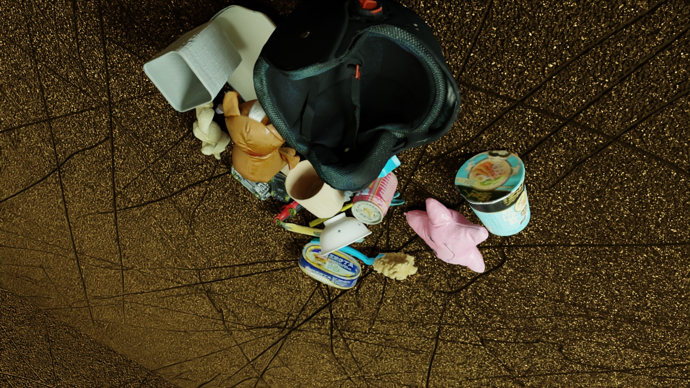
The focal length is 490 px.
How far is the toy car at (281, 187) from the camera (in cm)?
103.8
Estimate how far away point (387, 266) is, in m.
1.08
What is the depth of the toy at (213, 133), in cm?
95.5
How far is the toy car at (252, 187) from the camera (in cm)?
105.5
